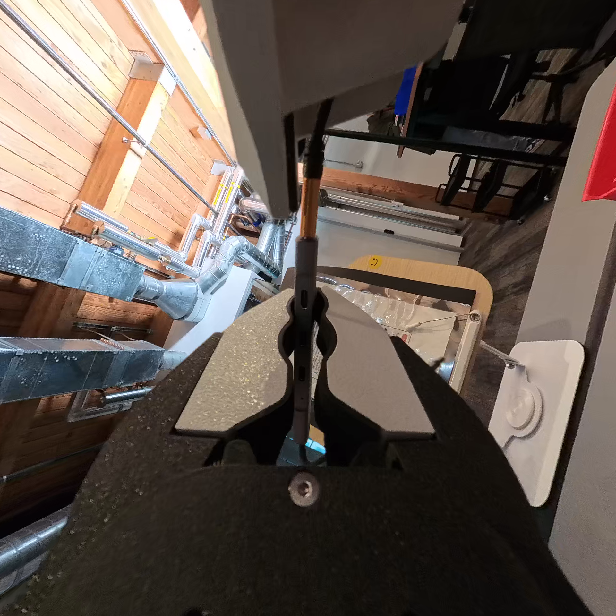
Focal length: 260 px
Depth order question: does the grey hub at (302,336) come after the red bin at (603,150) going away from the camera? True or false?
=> false
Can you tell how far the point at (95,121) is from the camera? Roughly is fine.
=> 2.0 meters
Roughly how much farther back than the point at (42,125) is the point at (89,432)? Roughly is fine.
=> 1.1 meters
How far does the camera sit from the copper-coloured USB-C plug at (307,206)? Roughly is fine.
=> 0.1 meters
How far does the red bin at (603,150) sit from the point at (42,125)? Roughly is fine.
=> 2.8 meters
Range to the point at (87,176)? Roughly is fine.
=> 2.1 meters
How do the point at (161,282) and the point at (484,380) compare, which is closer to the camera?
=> the point at (484,380)
